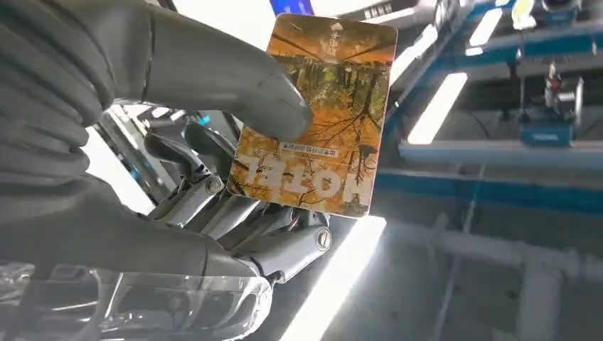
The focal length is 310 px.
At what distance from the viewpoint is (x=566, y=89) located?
1.785 meters
